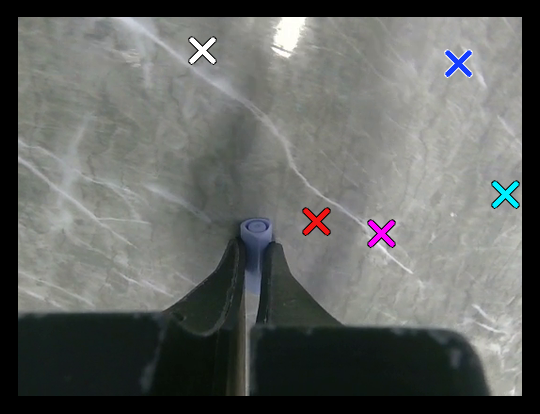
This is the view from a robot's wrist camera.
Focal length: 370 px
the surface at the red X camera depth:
0.151 m
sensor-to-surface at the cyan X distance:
0.157 m
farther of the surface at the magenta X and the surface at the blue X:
The surface at the magenta X
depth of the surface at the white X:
0.111 m
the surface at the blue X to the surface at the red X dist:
0.076 m
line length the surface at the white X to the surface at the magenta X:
0.102 m
